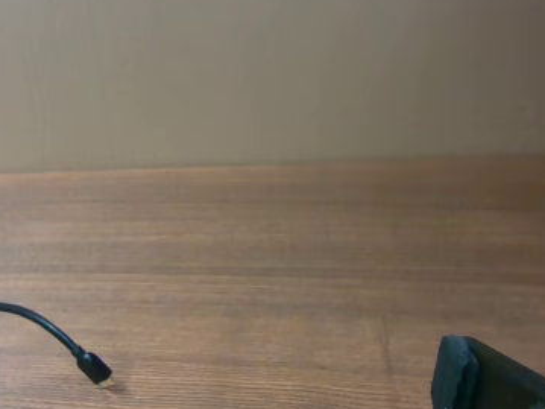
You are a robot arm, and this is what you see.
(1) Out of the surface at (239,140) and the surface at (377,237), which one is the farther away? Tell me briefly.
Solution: It's the surface at (239,140).
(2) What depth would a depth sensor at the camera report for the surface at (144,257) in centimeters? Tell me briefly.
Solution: Looks like 45.9 centimeters.
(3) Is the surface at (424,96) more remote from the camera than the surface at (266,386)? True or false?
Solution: True
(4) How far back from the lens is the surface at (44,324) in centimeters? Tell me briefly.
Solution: About 36.0 centimeters from the camera.
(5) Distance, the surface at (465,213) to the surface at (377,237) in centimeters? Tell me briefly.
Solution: roughly 9.9 centimeters
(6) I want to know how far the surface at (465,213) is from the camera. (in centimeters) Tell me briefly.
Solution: The camera is 51.2 centimeters from the surface at (465,213).
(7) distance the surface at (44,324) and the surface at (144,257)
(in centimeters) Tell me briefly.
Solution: That's roughly 11.9 centimeters.
